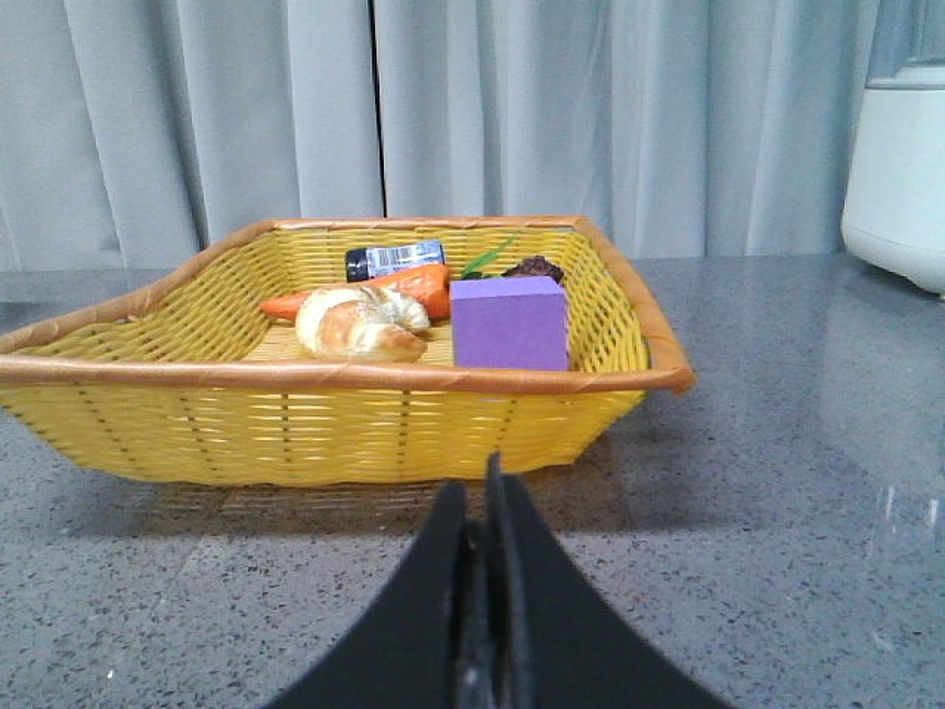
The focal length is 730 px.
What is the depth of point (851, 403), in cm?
41.5
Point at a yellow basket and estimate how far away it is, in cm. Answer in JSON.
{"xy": [163, 383], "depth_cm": 26.8}
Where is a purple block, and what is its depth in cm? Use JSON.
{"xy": [510, 321], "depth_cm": 37.1}
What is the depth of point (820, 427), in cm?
38.8
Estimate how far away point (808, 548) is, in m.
0.289
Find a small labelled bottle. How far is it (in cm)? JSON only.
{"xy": [369, 262], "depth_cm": 56.9}
